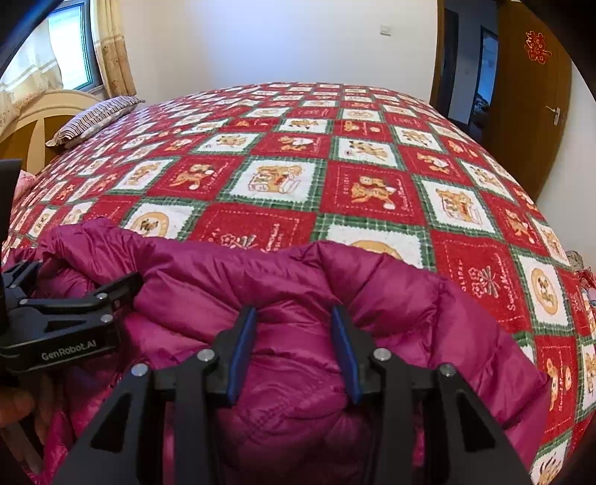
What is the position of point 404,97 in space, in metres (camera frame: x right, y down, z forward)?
(0.412, -0.570, 0.609)

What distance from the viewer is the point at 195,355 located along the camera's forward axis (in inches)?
2.90

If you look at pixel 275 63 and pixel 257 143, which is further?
pixel 275 63

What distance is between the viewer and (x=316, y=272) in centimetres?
12.6

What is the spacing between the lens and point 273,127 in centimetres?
33.5

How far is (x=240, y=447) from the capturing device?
6.8cm

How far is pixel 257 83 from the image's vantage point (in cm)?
146.7

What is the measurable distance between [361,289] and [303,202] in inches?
4.06

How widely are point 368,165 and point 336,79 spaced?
1731 mm

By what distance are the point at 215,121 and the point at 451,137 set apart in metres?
0.480

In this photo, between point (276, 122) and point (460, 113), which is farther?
point (460, 113)

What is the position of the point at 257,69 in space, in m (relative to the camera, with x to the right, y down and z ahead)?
(-0.266, -1.477, 1.369)

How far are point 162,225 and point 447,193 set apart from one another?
0.951ft

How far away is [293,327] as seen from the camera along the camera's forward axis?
0.370 ft

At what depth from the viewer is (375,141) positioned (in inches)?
11.31

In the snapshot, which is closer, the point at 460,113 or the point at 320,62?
the point at 320,62

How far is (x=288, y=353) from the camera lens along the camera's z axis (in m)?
0.100
